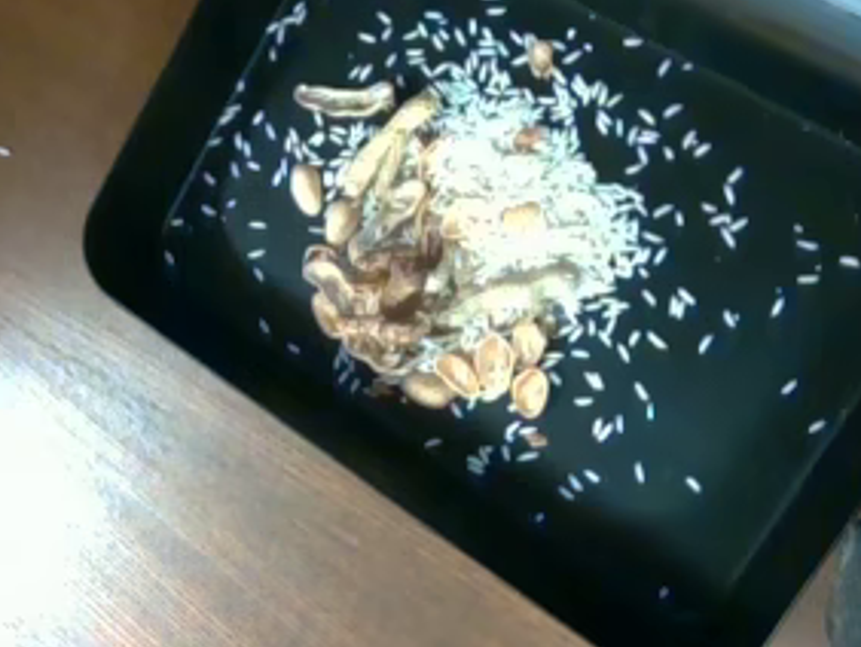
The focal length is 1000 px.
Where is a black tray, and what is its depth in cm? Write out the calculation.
Pixel: (667, 563)
Opposite edges: (385, 491), (685, 6)
Size in pixels = √((685 − 385)² + (491 − 6)²) = 570 px
Physical size ≈ 20.0 cm
Distance from the camera = focal length × physical size / size in pixels = 1000 × 20.0 / 570 = 35.1 cm
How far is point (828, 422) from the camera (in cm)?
32.4
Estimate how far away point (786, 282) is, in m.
0.33
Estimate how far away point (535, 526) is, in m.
0.35
